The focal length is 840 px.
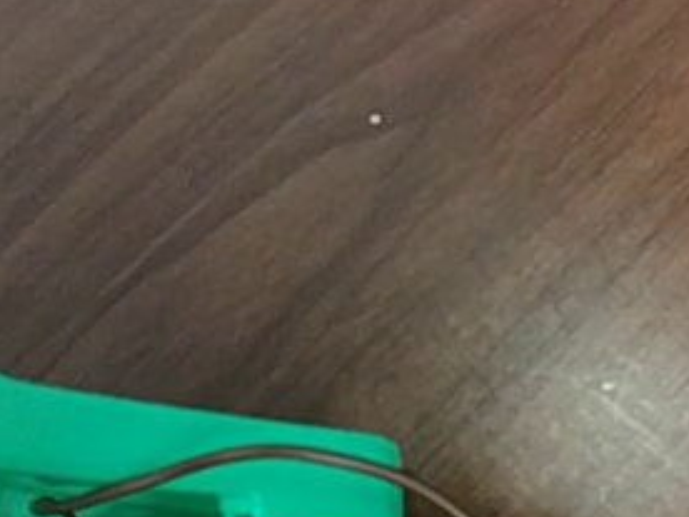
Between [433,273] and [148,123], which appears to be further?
[148,123]

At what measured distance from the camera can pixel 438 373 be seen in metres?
0.155

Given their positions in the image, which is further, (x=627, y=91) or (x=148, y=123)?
(x=148, y=123)

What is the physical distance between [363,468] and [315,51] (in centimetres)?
10.2

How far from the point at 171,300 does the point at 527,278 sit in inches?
2.89

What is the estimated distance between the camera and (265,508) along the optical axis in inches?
4.36

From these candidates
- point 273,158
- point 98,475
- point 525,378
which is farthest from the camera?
point 273,158

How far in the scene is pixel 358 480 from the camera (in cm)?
11.8

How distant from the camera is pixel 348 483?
0.117 m

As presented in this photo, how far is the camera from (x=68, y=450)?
0.316ft

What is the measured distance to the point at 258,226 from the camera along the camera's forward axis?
174 millimetres

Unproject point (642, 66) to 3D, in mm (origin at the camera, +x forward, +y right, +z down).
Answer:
(163, 61, -40)

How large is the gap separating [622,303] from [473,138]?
4.5cm

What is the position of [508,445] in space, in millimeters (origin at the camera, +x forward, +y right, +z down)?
(148, 29, 34)

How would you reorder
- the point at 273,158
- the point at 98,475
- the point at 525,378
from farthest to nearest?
the point at 273,158 > the point at 525,378 > the point at 98,475

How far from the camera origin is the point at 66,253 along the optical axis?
0.606 feet

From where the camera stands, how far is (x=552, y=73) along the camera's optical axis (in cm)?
16.7

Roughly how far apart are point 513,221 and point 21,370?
0.112 metres

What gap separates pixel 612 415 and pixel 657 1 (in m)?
0.090

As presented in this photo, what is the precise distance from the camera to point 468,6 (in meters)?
0.178

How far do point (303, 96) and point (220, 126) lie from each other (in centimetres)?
1.9

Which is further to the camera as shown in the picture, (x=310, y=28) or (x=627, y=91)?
(x=310, y=28)

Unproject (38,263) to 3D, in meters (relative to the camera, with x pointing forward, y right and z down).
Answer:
(0.186, -0.071, 0.001)
